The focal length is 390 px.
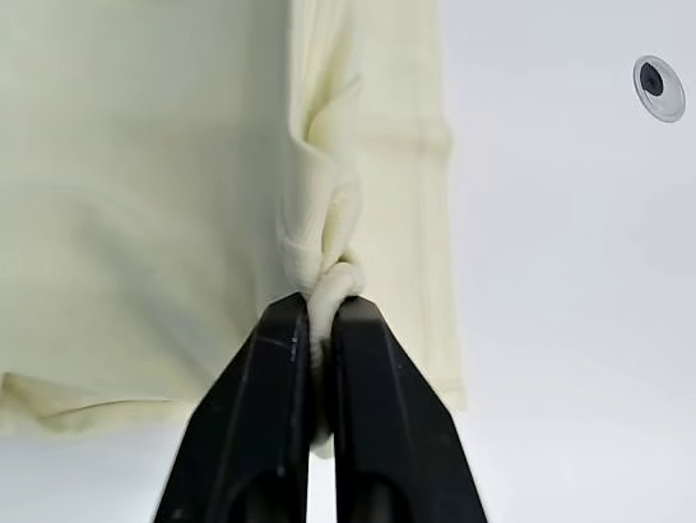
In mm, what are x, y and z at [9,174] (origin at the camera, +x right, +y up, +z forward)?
(-140, 36, 154)

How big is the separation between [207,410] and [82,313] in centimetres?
12.7

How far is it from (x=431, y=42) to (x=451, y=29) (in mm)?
29

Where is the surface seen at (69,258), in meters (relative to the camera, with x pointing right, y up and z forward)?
(-0.116, 0.001, 0.155)

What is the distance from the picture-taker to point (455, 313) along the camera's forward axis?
0.730 feet

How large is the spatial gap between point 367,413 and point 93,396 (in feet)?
0.46

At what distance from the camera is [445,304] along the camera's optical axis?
0.22 m

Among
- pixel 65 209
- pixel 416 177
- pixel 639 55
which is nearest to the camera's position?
pixel 65 209

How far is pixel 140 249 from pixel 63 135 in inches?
2.42

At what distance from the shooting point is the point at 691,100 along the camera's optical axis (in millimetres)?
347

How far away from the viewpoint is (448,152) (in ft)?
0.80

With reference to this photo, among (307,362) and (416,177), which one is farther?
(416,177)

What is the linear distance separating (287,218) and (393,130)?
0.16 meters

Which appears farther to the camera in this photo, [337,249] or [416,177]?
[416,177]

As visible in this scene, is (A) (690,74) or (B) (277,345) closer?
(B) (277,345)

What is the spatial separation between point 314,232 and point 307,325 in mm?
21

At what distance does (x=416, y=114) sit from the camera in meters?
0.23

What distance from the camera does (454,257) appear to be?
233mm

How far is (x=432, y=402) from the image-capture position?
0.06 meters

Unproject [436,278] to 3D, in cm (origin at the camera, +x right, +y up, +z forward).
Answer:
(4.9, -1.0, 22.0)

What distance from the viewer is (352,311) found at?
7.7 centimetres

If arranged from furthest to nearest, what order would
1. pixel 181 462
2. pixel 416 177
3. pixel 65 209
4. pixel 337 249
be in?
1. pixel 416 177
2. pixel 65 209
3. pixel 337 249
4. pixel 181 462

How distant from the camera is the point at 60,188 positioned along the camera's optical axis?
0.521 ft
